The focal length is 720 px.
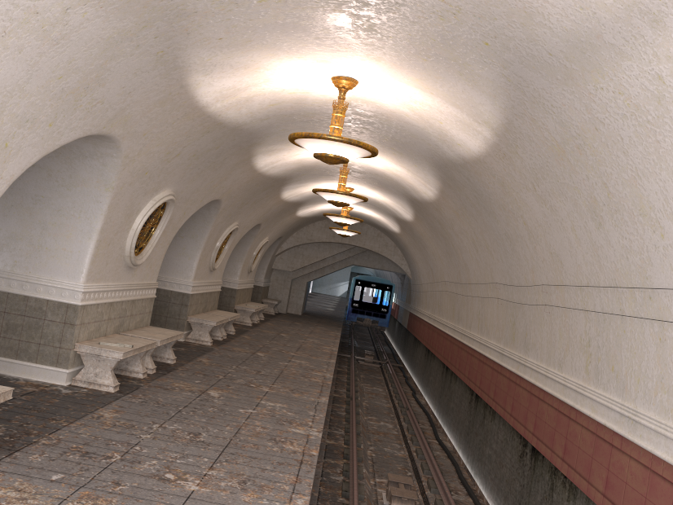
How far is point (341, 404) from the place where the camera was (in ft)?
54.3

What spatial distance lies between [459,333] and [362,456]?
4390 mm

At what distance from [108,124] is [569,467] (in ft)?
18.4

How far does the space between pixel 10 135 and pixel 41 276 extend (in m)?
3.39

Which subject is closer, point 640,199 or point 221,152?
point 640,199

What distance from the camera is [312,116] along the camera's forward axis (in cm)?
990

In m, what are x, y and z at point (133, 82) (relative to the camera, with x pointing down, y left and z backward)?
(-1.55, 1.85, -6.52)

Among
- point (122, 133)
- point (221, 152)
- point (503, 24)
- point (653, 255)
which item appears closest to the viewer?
point (503, 24)

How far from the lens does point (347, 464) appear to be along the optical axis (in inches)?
434

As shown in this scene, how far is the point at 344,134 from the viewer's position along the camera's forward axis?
1109cm

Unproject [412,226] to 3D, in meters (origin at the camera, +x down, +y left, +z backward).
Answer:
(-0.66, -1.96, -18.70)

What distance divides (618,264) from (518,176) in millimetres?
1901

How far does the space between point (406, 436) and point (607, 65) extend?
11026 millimetres

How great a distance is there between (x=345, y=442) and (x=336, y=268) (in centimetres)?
1718

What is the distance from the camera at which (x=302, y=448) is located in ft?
25.1

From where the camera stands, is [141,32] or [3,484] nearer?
[3,484]

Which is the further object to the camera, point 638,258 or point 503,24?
point 638,258

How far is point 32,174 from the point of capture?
8.33 meters

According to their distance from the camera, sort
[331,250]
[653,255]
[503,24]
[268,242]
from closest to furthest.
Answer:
[503,24]
[653,255]
[268,242]
[331,250]

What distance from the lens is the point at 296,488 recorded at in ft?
20.4

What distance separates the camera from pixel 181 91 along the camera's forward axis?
291 inches

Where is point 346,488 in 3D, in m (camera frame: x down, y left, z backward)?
(3.18, -0.14, -9.78)

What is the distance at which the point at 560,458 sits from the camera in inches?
295
